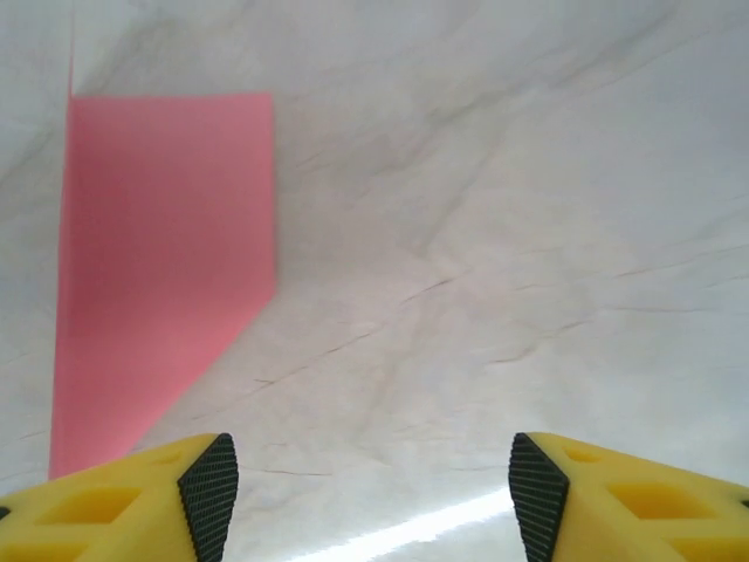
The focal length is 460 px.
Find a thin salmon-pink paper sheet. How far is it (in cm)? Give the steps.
Pixel: (167, 223)
Endpoints: (160, 416), (174, 99)
Size in pixels = sqrt((174 - 160)^2 + (416 - 99)^2) = 317 px
True size ≈ 14.9 cm
Distance = focal length * true size / size in pixels = 460 * 14.9 / 317 = 21.6 cm
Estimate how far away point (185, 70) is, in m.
0.221
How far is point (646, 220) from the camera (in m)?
0.239
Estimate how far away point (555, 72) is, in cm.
24.0
